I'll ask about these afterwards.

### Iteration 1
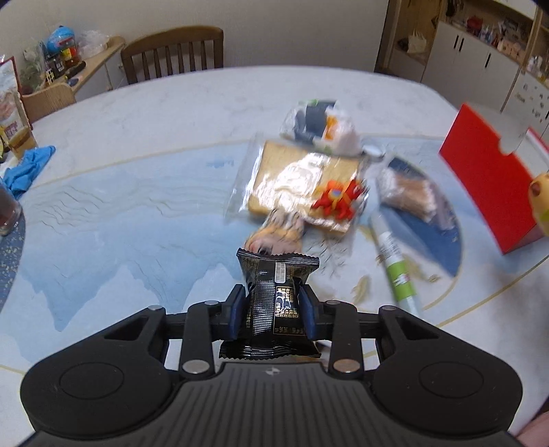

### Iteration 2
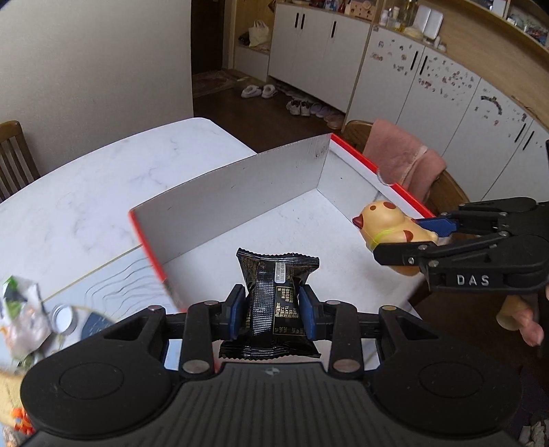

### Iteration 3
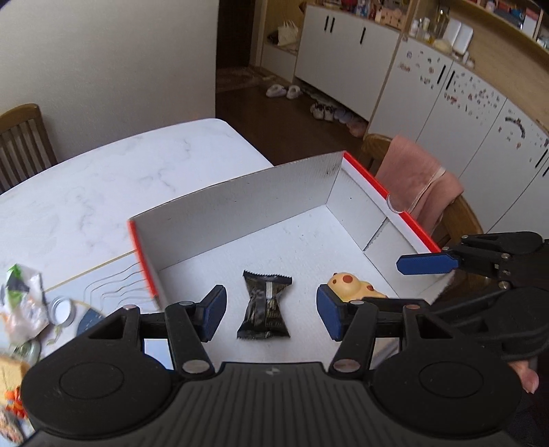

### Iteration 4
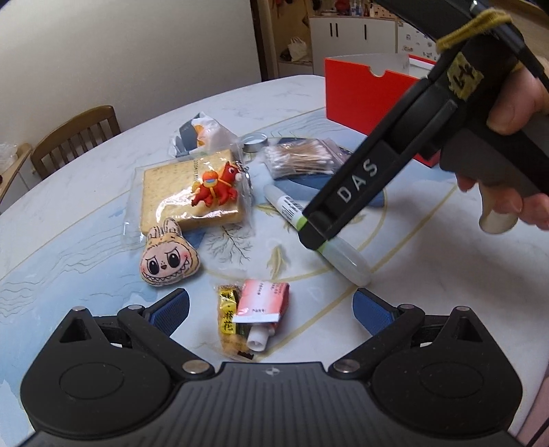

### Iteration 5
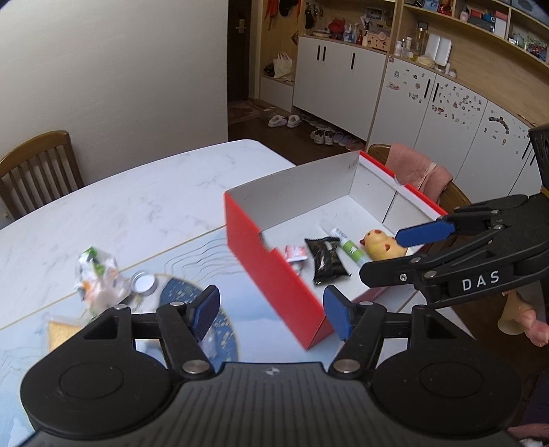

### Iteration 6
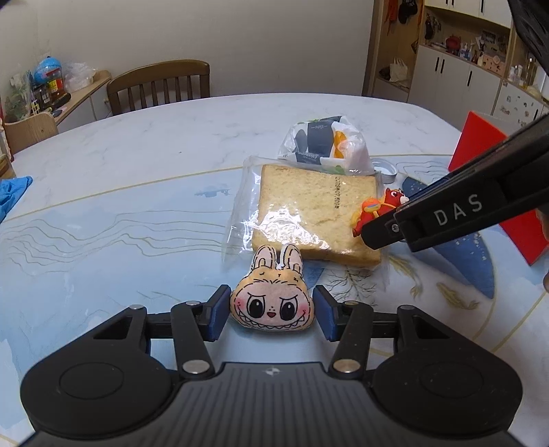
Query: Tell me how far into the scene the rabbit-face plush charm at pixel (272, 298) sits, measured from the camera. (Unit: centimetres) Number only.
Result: 14.1
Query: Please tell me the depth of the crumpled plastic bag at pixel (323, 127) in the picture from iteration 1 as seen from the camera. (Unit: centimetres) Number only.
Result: 29.2
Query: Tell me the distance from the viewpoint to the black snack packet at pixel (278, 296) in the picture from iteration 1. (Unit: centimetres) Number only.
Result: 13.2
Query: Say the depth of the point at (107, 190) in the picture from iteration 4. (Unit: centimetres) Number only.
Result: 33.0
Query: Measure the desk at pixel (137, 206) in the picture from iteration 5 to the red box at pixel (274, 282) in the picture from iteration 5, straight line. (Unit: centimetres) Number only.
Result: 33.3
